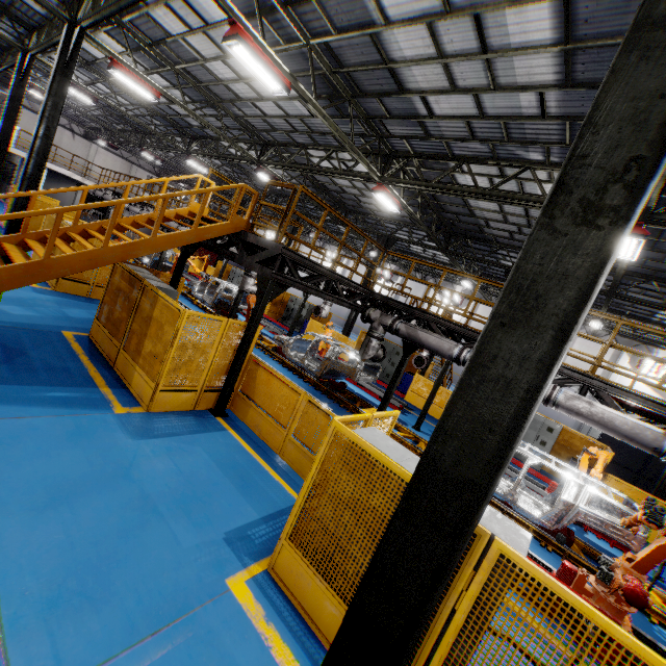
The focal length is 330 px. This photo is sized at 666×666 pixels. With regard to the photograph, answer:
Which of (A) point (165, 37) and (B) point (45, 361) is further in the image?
(A) point (165, 37)

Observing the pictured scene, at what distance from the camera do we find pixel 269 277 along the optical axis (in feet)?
24.2

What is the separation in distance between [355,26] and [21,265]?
8.17 metres

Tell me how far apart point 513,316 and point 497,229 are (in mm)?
15204

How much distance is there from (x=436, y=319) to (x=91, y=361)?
868 cm

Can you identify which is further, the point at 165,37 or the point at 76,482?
the point at 165,37

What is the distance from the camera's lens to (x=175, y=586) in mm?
3723

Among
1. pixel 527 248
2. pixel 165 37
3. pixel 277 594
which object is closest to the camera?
pixel 527 248

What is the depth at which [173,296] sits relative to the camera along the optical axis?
319 inches

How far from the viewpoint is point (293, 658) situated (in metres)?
3.52

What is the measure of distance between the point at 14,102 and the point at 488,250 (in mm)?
24078

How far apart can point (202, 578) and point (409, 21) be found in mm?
9882

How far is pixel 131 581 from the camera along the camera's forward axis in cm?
359

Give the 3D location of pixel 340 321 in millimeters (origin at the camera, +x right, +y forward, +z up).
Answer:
(944, 40281, 1448)

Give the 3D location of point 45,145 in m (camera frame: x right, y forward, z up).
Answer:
(-9.37, 10.84, 6.12)

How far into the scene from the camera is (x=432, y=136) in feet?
33.3

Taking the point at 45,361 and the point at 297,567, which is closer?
the point at 297,567

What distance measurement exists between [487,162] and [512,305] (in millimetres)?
10023

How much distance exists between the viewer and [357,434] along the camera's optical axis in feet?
13.0

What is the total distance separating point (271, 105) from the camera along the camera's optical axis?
1259cm

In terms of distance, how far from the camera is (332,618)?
379cm

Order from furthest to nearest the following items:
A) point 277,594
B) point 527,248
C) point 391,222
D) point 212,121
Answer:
1. point 391,222
2. point 212,121
3. point 277,594
4. point 527,248

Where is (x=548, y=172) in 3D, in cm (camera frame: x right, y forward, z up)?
(615, 948, 458)
